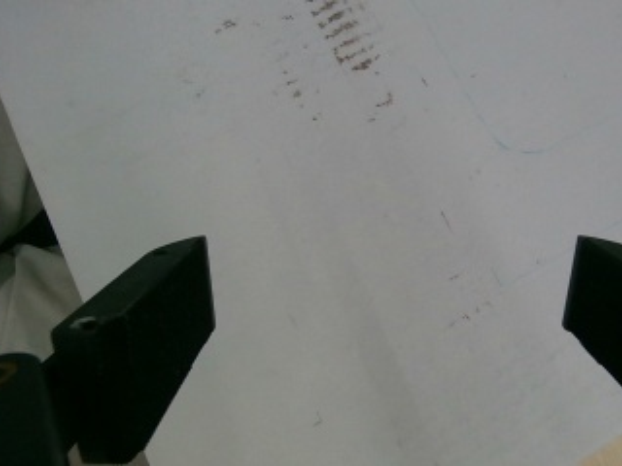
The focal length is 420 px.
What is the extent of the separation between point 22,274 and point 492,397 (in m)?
0.417

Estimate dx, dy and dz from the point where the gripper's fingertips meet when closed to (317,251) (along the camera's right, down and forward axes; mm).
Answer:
(-14, 6, 173)

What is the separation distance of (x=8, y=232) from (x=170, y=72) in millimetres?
289

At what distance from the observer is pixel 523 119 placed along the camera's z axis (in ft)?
0.993

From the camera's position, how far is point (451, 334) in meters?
0.273

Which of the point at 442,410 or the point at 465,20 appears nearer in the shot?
the point at 442,410

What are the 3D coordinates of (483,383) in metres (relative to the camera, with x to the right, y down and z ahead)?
(0.113, 0.099, 0.267)

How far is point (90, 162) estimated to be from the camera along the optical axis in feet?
0.976

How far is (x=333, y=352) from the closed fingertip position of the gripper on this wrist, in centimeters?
17.6

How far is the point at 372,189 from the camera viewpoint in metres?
0.293

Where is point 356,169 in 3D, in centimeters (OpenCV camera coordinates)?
(3.3, -4.4, 29.5)

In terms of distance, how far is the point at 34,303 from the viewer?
1.297 feet

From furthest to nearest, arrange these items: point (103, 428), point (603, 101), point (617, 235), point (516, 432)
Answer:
1. point (603, 101)
2. point (617, 235)
3. point (516, 432)
4. point (103, 428)

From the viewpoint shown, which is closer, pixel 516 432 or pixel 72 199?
pixel 516 432

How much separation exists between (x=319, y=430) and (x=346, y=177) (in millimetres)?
166

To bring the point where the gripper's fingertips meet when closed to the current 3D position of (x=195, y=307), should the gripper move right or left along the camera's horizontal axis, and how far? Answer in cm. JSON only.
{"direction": "left", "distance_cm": 4.4}

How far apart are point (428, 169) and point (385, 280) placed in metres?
0.085

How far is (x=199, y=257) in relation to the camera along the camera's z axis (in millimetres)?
94

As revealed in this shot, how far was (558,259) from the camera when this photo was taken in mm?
283

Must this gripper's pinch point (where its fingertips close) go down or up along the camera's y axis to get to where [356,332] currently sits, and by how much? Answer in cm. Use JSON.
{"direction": "down", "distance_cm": 5.9}

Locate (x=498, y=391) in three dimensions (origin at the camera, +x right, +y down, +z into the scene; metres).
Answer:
(0.123, 0.104, 0.266)

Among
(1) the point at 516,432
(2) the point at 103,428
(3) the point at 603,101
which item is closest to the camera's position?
(2) the point at 103,428

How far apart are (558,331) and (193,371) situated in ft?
0.796

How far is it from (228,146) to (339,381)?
0.571 ft

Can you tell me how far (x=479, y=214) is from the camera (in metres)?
0.289

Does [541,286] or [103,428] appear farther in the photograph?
[541,286]

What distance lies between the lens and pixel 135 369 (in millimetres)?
71
